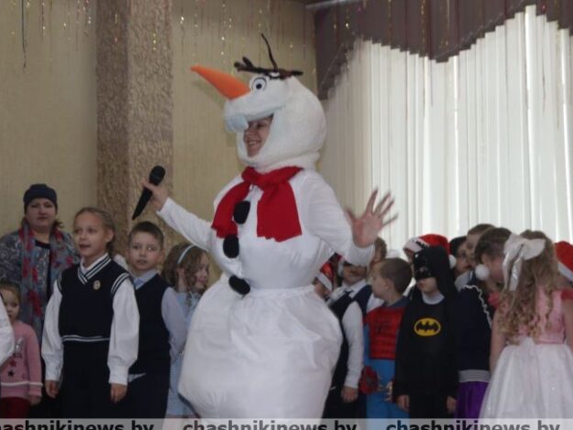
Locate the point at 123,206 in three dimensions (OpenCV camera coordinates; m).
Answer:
(-1.08, -0.06, 7.16)

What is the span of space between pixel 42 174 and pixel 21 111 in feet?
1.46

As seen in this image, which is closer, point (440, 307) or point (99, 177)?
point (440, 307)

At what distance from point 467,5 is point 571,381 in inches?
180

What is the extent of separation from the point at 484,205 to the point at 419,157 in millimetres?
711

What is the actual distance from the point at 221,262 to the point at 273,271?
0.75ft

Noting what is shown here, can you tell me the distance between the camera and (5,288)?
521 cm

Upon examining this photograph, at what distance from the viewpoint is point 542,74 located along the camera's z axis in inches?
312

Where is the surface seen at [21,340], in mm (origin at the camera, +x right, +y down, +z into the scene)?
(-1285, 609, 5203)

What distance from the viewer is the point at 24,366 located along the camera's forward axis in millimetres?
5219

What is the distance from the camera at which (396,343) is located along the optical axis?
17.7ft

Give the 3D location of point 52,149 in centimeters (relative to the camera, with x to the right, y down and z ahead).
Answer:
(-158, -44, 726)

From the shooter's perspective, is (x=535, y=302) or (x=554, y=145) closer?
(x=535, y=302)

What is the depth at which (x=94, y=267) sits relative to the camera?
456 centimetres

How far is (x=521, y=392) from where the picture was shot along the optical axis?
4.26 m

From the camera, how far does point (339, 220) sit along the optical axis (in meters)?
3.68

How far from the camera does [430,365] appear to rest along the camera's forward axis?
506 cm

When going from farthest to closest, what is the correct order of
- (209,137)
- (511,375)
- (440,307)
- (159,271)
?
(209,137)
(159,271)
(440,307)
(511,375)

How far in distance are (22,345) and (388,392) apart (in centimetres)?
182

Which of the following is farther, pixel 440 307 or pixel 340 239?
pixel 440 307

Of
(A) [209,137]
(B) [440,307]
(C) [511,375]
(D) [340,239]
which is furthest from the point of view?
(A) [209,137]

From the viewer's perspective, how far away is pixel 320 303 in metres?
3.82

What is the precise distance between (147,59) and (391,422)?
314cm
